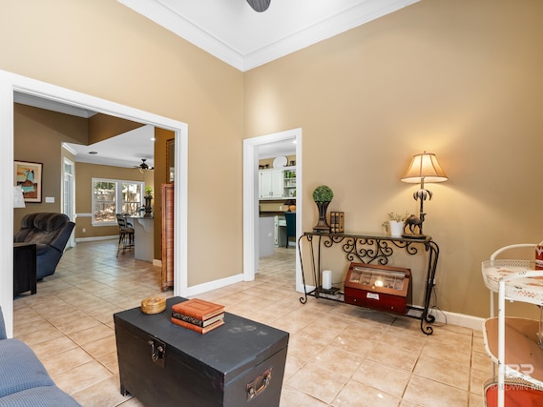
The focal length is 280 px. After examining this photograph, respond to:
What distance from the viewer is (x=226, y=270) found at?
158 inches

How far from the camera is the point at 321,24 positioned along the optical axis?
3.41 m

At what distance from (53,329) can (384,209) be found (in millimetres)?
3462

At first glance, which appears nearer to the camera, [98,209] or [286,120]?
[286,120]

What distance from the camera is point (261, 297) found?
3.44m

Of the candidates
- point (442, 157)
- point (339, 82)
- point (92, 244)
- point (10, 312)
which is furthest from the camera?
point (92, 244)

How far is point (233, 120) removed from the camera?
4.12 metres

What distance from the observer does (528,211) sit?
2.38 meters

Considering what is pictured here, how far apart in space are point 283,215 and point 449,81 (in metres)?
5.49

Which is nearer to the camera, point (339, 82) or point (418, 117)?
point (418, 117)

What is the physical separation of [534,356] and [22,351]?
227 centimetres

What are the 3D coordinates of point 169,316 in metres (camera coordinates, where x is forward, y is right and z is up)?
(1.60, -0.59, -0.66)

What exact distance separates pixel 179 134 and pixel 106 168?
7.72m

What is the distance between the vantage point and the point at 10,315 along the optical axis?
2143 millimetres

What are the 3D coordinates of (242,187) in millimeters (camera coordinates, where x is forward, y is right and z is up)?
(4260, -446, 251)

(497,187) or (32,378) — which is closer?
(32,378)

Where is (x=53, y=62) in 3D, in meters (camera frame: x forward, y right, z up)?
(2.34, -1.87, 1.21)

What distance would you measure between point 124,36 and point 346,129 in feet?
8.50

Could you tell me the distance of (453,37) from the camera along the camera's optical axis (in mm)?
2670

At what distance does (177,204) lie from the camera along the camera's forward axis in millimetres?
3399

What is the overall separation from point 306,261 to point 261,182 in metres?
5.20

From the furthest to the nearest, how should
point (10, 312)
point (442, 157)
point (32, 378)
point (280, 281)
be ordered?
point (280, 281) → point (442, 157) → point (10, 312) → point (32, 378)

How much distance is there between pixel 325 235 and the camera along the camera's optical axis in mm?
3205
